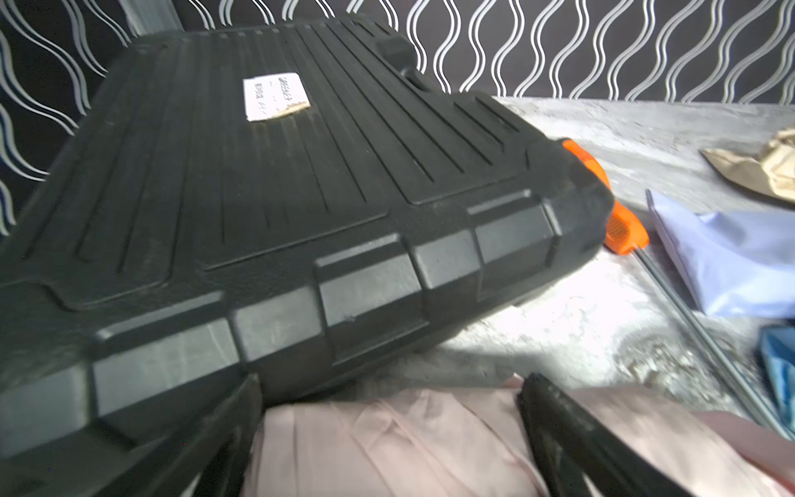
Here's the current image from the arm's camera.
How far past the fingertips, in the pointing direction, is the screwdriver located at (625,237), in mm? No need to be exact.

108mm

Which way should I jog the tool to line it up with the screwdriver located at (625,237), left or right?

Right

